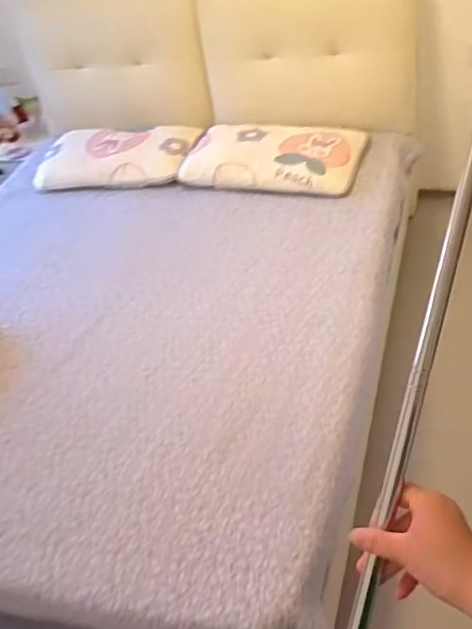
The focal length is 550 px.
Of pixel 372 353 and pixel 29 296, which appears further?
pixel 29 296

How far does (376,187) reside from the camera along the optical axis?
201.0cm

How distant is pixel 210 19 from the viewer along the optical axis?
2.271 m

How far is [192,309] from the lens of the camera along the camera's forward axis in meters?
1.752

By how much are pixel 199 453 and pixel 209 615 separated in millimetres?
369

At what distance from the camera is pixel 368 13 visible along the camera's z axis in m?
2.155

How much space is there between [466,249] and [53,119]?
2.022 m

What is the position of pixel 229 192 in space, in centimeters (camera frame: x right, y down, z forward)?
(-1.3, -48.4, 220.0)

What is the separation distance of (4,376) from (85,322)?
255mm

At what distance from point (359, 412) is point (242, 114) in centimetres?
160.6

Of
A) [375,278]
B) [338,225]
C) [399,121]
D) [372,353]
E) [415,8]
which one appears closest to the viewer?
[372,353]

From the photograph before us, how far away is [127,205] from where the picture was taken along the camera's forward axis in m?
2.275

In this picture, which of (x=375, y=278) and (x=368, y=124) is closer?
(x=375, y=278)

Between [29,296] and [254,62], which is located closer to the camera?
[29,296]

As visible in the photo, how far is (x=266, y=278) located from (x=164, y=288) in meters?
0.326

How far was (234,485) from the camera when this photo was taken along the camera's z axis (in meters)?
1.287

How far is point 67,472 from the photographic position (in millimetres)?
1440

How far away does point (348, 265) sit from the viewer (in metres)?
1.739

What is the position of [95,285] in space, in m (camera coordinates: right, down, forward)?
(-0.443, -0.098, 1.904)

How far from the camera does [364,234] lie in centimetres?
182.6

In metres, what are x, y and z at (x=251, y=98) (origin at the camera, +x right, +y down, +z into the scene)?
(0.078, -0.944, 2.397)

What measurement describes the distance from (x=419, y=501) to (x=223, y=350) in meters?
1.145

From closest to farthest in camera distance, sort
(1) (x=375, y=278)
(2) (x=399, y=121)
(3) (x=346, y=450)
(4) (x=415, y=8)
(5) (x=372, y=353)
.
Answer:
(3) (x=346, y=450)
(5) (x=372, y=353)
(1) (x=375, y=278)
(4) (x=415, y=8)
(2) (x=399, y=121)
